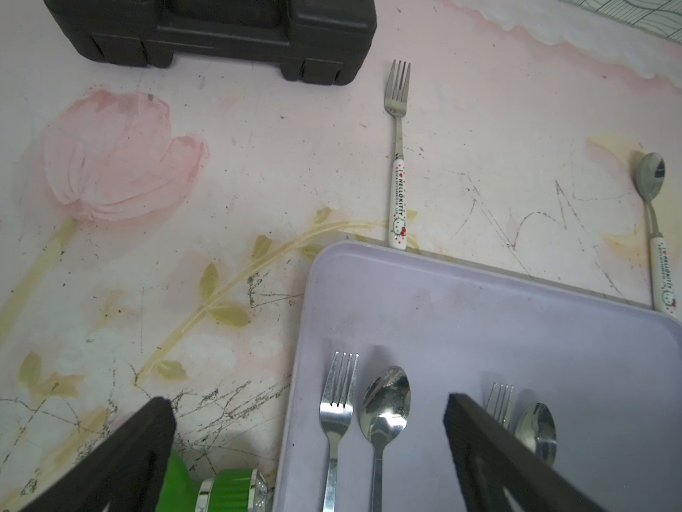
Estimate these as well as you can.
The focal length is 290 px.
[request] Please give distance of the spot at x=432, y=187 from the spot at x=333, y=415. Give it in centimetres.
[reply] Approximately 20.6 cm.
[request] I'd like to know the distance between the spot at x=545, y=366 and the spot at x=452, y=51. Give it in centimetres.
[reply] Roughly 31.6 cm in a straight line.
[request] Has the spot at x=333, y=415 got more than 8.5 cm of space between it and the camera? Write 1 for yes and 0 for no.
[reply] 1
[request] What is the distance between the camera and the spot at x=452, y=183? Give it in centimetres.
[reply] Close to 29.1 cm.
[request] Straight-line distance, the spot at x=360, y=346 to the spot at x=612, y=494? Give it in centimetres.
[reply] It comes to 23.6 cm.
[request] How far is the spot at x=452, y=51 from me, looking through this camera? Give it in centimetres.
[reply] I'd say 33.5 cm.
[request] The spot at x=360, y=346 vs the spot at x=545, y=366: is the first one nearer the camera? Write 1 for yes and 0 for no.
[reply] 1
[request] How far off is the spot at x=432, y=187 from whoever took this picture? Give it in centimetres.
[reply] Somewhere near 28.3 cm.
